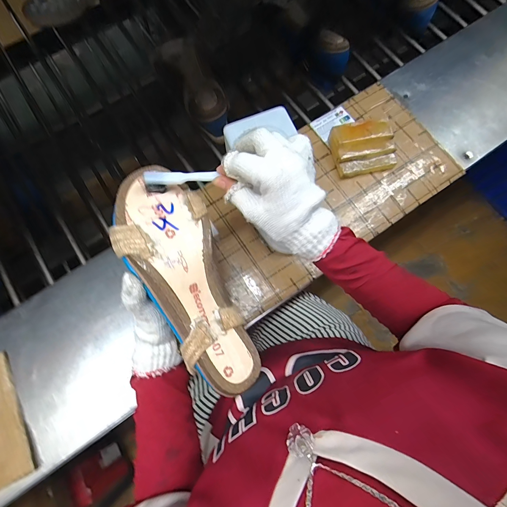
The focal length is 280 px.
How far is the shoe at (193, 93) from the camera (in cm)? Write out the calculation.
Edge pixels: (161, 44), (224, 141)
Actual span parallel to the image plane ≈ 22.7 cm
Span in the image = √((224 − 161)² + (141 − 44)²) = 116 px
Depth = focal length × actual span / span in the image = 280 × 22.7 / 116 = 54.8 cm
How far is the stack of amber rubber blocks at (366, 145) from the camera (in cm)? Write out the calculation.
Edge pixels: (328, 146), (393, 133)
Actual span parallel to the image plane ≈ 11.3 cm
Span in the image = √((393 − 328)² + (146 − 133)²) = 66 px
Depth = focal length × actual span / span in the image = 280 × 11.3 / 66 = 47.9 cm
